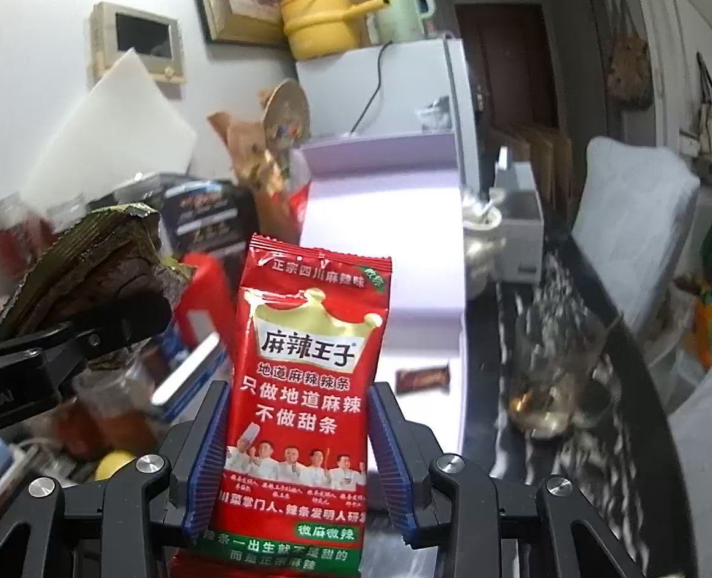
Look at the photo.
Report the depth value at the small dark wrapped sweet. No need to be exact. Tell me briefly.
The depth is 41 cm.

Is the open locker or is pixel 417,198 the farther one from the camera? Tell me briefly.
I can't tell, because I don't see any open locker.

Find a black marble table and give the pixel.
578,456

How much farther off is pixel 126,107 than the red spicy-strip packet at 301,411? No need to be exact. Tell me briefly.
38 cm more distance.

